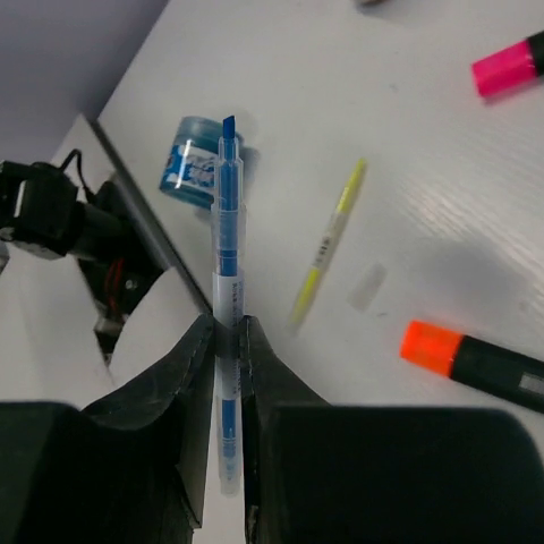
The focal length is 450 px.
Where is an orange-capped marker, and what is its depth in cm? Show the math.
Location: (502, 368)
Edges: (496, 396), (512, 351)
Apparent span = sqrt((512 - 496)**2 + (396 - 351)**2) = 48 px
Real span ~ 2.5 cm
Distance from the camera = focal length * real span / apparent span = 450 * 2.5 / 48 = 23.4 cm
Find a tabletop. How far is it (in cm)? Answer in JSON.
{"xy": [464, 170], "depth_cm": 28.9}
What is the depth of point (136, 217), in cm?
52.2
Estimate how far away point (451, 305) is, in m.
0.273
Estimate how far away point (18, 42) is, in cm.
61.1
